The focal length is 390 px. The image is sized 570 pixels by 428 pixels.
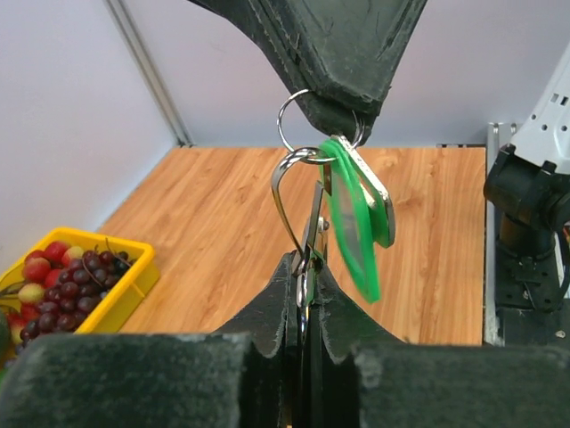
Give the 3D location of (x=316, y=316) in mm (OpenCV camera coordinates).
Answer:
(7, 23, 87)

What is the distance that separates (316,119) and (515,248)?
489 mm

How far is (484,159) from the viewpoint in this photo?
65.2 cm

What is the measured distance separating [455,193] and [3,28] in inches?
30.43

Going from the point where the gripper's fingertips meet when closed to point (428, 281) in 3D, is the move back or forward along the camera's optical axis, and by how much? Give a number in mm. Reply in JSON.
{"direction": "forward", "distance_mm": 354}

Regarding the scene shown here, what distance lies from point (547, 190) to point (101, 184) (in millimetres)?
785

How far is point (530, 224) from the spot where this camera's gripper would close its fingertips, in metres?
0.380

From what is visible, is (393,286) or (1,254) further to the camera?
(1,254)

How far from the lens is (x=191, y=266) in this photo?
0.644 metres

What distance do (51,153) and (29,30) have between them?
20.6 centimetres

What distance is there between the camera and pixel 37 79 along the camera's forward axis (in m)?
0.691

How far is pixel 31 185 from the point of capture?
2.276 ft

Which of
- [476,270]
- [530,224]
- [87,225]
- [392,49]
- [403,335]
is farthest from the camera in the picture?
[87,225]

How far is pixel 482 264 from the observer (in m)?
0.500

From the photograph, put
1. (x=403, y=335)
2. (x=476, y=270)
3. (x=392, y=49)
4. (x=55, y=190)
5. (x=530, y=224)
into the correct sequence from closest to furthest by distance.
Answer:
(x=392, y=49), (x=530, y=224), (x=403, y=335), (x=476, y=270), (x=55, y=190)

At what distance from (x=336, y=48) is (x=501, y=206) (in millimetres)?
427

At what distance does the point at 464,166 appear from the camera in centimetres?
65.2

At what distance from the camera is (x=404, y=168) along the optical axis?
27.06 inches

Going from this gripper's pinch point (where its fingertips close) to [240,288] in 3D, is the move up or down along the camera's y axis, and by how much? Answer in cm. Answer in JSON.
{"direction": "down", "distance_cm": 9.3}

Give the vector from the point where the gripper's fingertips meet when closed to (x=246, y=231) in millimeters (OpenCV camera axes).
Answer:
(-73, 11, 524)

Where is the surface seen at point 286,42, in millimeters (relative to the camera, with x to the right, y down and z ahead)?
(0, -41, 93)

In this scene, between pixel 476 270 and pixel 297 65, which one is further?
pixel 476 270

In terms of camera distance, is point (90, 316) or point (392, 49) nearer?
point (392, 49)

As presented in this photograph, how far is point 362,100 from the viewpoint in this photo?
0.252ft

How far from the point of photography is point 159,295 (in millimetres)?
612

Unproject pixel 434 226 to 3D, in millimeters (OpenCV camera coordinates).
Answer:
(226, 20, 569)

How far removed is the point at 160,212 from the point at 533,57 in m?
0.726
